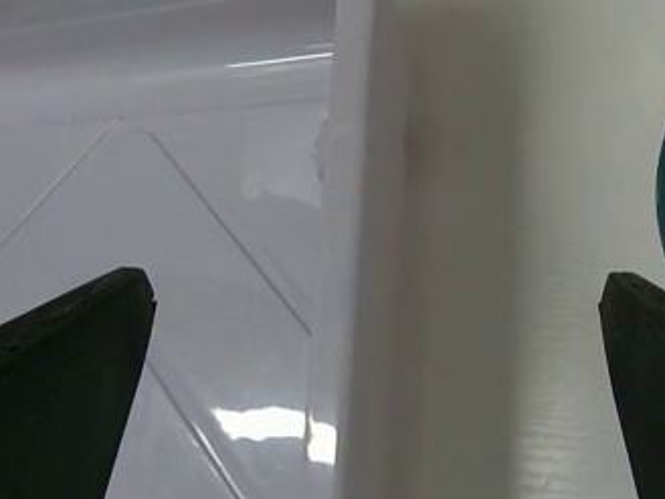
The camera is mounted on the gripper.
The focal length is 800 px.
> Need the left-right offset of the translucent plastic bin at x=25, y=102 wrt the fingertips. Round it. Spell it out.
Left: twenty-three centimetres.
> Can you tell how far the translucent plastic bin is from the camera? Round it. Spell it out.
Forty-eight centimetres.
